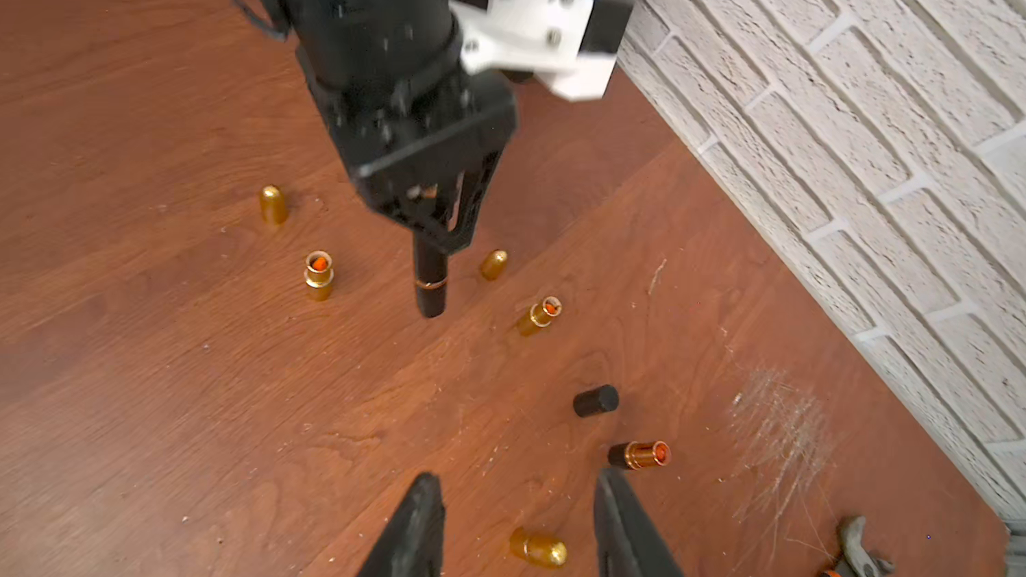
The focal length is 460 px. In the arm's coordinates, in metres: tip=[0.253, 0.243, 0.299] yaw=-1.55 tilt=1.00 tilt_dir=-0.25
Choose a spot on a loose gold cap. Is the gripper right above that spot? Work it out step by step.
Loose gold cap: pixel (539, 547)
Where the gripper would land: (377, 498)
Error right in the picture ≈ 0.105 m
Error up in the picture ≈ -0.027 m
Picture right, in the arm's axes = (cos(yaw), sin(yaw)) = (cos(-1.55), sin(-1.55)) = (0.021, -1.000)
Picture up, in the arm's axes = (-sin(yaw), cos(yaw)) = (1.000, 0.021)
Move = error right × picture right + error up × picture up = 0.105 × (0.021, -1.000) + (-0.027) × (1.000, 0.021) = (-0.025, -0.106) m
New position = tip + move = (0.253, 0.243) + (-0.025, -0.106) = (0.228, 0.137) m
Length of the move = √((-0.025)² + (-0.106)²) = 0.109 m
Lined up (within 0.02 m)? 0.109 ≥ 0.02, so no
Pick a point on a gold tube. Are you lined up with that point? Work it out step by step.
Gold tube: pixel (318, 273)
Where the gripper would land: (377, 498)
Error right in the picture ≈ -0.067 m
Error up in the picture ≈ 0.136 m
Picture right, in the arm's axes = (cos(yaw), sin(yaw)) = (cos(-1.55), sin(-1.55)) = (0.021, -1.000)
Picture up, in the arm's axes = (-sin(yaw), cos(yaw)) = (1.000, 0.021)
Move = error right × picture right + error up × picture up = -0.067 × (0.021, -1.000) + 0.136 × (1.000, 0.021) = (0.135, 0.070) m
New position = tip + move = (0.253, 0.243) + (0.135, 0.070) = (0.388, 0.313) m
Length of the move = √(0.135² + 0.070²) = 0.152 m
Lined up (within 0.02 m)? 0.152 ≥ 0.02, so no
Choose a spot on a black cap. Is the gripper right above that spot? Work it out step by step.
Black cap: pixel (595, 401)
Where the gripper would land: (377, 498)
Error right in the picture ≈ 0.163 m
Error up in the picture ≈ 0.069 m
Picture right, in the arm's axes = (cos(yaw), sin(yaw)) = (cos(-1.55), sin(-1.55)) = (0.021, -1.000)
Picture up, in the arm's axes = (-sin(yaw), cos(yaw)) = (1.000, 0.021)
Move = error right × picture right + error up × picture up = 0.163 × (0.021, -1.000) + 0.069 × (1.000, 0.021) = (0.072, -0.162) m
New position = tip + move = (0.253, 0.243) + (0.072, -0.162) = (0.325, 0.081) m
Length of the move = √(0.072² + (-0.162)²) = 0.177 m
Lined up (within 0.02 m)? 0.177 ≥ 0.02, so no
